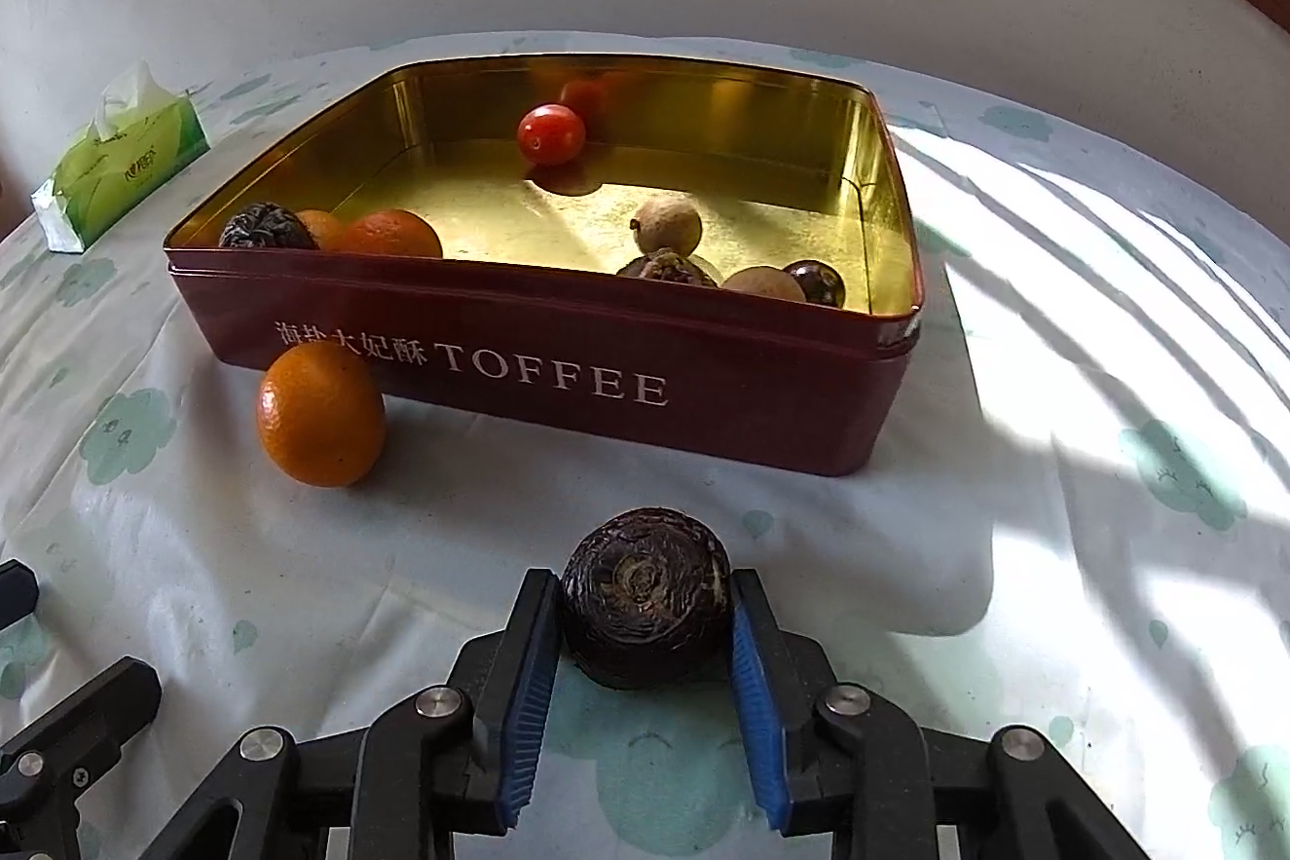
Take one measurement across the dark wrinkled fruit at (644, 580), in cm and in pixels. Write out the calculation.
Actual span: about 3.5 cm
Edge pixels: (640, 508), (650, 686)
Span in pixels = sqrt((650 - 640)^2 + (686 - 508)^2) = 178 px
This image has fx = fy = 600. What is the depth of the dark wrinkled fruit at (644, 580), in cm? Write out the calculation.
Distance from the camera = focal length * actual span / span in pixels = 600 * 3.5 / 178 = 11.8 cm
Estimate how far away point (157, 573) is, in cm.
12.7
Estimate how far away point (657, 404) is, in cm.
14.4
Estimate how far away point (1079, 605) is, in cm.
12.0
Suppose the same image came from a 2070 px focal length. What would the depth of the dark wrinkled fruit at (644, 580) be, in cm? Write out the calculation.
Distance from the camera = focal length * actual span / span in pixels = 2070 * 3.5 / 178 = 40.7 cm
